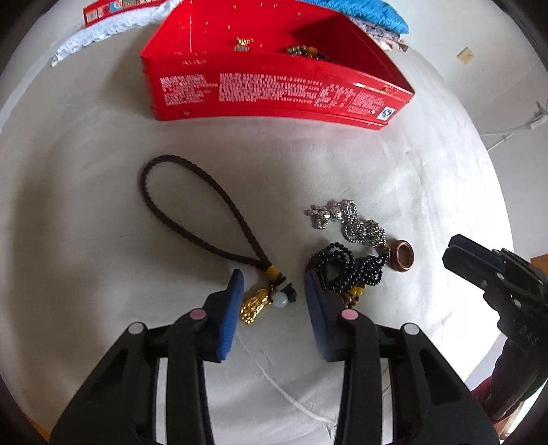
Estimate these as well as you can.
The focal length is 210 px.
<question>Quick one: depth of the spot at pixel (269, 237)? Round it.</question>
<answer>6 inches</answer>
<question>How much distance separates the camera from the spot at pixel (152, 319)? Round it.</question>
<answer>4 inches</answer>
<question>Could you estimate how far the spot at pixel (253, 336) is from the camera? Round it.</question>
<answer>5 inches</answer>
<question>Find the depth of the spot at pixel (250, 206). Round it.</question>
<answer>6 inches</answer>
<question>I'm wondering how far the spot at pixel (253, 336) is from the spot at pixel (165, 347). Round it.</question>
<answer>3 inches</answer>
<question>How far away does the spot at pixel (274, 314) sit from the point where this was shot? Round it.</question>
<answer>5 inches</answer>
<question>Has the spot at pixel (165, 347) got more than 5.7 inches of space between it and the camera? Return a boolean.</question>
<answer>false</answer>
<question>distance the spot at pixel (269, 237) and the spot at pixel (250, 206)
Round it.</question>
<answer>1 inch</answer>
